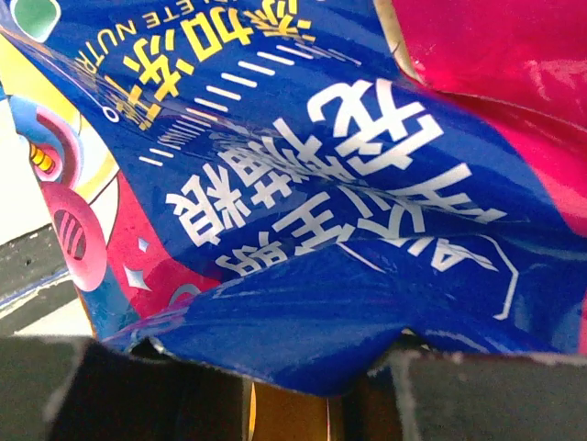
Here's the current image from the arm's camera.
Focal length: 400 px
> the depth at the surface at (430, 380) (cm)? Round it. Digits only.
3
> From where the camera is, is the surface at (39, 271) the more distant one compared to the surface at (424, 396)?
yep
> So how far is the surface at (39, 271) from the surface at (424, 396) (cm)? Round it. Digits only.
35
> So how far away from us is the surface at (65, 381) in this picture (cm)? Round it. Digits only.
3
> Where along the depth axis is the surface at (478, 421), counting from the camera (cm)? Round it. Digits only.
3
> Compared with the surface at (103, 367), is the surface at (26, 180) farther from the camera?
yep
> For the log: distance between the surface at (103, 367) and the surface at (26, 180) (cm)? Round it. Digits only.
26
